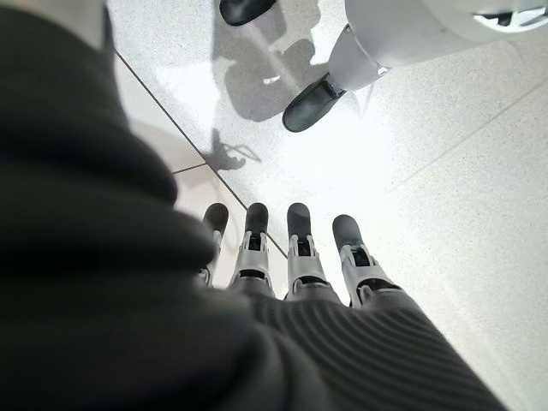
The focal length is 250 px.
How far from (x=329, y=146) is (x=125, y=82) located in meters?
0.376

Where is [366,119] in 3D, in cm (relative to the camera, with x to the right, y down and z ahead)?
(21.8, -17.0, 49.1)

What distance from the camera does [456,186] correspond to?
1.639ft

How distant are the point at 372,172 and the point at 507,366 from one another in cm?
55.4

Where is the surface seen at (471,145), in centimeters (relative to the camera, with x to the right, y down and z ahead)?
(41.7, -11.9, 48.3)

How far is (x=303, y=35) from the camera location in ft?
1.566

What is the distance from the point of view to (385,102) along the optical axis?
1.579ft

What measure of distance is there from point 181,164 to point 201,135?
16.8 centimetres

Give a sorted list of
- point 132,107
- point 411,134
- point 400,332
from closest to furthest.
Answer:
point 400,332 < point 132,107 < point 411,134

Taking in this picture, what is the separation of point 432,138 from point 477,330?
43.4 cm

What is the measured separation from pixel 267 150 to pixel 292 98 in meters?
0.109

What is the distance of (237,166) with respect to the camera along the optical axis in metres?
0.526

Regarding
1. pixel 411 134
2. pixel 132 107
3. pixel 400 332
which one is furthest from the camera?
pixel 411 134

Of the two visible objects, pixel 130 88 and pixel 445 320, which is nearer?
pixel 130 88

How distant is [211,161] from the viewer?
52.8 centimetres

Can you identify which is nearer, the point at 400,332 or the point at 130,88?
the point at 400,332

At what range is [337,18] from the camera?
1.541 feet

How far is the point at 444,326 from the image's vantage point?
55.2 centimetres

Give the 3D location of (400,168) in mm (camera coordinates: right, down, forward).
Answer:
(291, -77, 503)

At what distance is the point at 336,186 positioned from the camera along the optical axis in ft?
1.708

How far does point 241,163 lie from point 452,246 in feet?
1.524

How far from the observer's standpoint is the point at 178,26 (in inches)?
19.22
